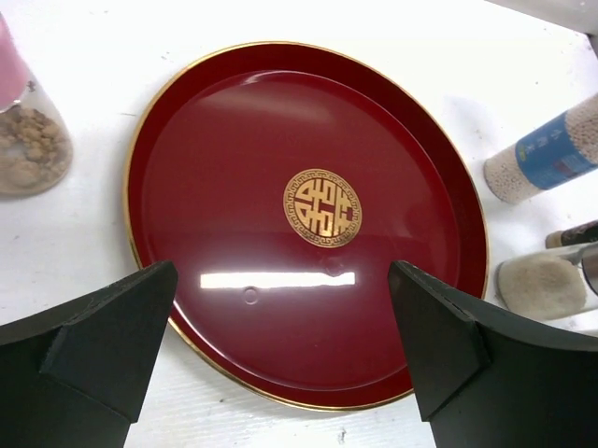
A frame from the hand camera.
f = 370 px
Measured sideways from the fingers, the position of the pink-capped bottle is 142 millimeters to the left.
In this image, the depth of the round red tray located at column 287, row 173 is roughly 301 millimeters.
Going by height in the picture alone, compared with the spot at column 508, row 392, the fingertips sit higher.
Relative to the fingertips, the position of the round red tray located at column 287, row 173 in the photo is higher.
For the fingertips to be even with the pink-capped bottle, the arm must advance 85 millimeters.
